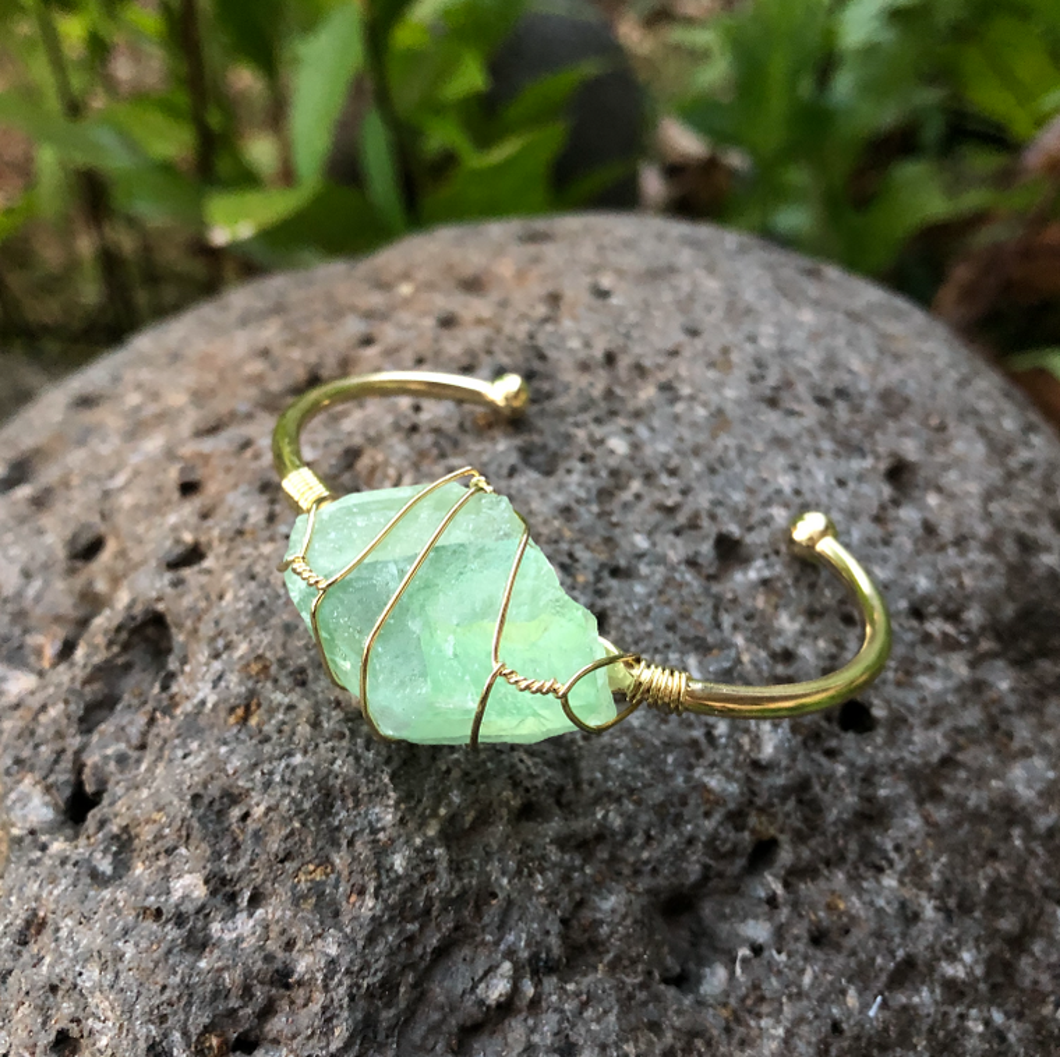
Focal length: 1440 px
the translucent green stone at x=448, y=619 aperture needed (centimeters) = 2.5
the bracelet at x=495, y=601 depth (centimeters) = 14.6
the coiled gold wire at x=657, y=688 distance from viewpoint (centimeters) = 14.5
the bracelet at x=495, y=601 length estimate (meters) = 0.059
